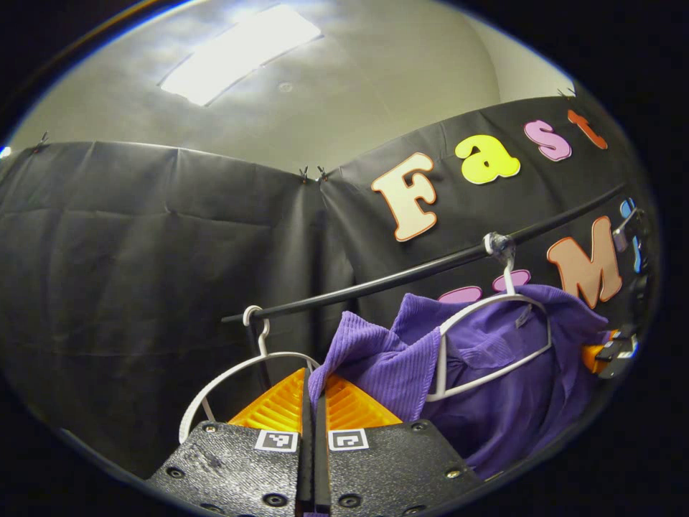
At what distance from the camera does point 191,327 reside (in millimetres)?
420

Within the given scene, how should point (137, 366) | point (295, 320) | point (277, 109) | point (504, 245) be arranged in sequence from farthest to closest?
1. point (277, 109)
2. point (295, 320)
3. point (137, 366)
4. point (504, 245)

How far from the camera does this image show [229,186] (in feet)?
2.131

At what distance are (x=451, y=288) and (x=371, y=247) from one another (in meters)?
0.358

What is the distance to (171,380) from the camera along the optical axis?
0.322m

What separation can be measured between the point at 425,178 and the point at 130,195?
3.045 ft

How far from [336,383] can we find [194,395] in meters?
0.478

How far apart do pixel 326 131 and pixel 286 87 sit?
23.70 inches

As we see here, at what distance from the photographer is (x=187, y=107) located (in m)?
0.835

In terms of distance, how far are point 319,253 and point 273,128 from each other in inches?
59.68

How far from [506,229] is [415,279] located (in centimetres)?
53.4

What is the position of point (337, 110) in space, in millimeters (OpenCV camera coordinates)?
(-8, -1324, 1473)

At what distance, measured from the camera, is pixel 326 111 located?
58.64 inches

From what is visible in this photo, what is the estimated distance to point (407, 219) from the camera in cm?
80.3

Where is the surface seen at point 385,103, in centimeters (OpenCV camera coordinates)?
(36.5, -133.5, 136.9)

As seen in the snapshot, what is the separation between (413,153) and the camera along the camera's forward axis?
79.5 centimetres

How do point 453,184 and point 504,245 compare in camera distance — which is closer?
point 504,245

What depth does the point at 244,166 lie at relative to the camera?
729 mm

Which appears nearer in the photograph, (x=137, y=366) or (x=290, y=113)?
(x=137, y=366)

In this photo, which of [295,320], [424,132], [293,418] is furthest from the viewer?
[424,132]

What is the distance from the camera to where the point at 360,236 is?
92.9 cm

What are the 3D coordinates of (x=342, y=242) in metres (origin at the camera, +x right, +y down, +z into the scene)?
(-0.007, -0.079, 0.984)
